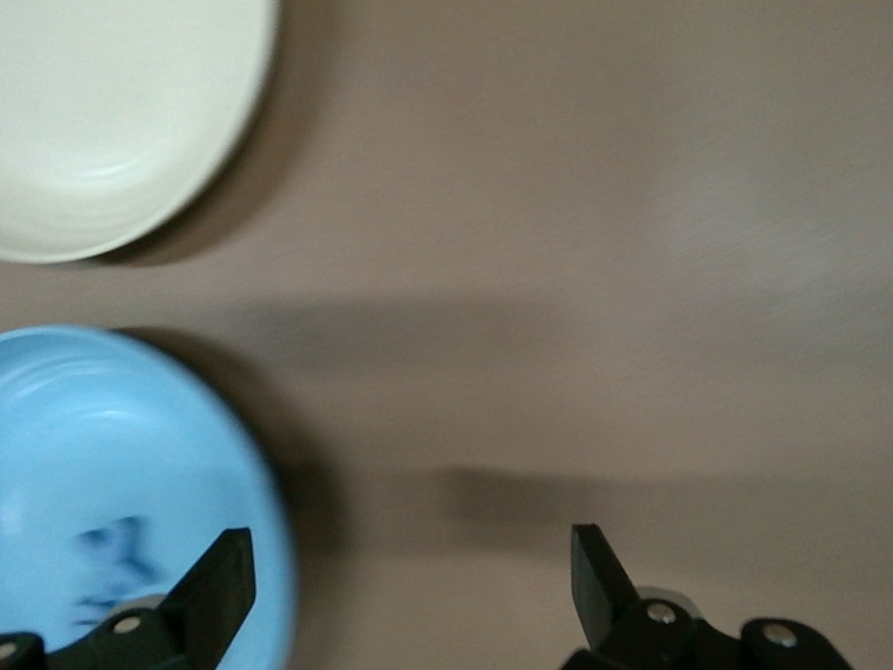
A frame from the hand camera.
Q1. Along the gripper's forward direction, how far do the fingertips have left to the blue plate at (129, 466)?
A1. 3.2 inches

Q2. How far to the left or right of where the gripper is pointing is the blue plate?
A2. 5.3 inches left

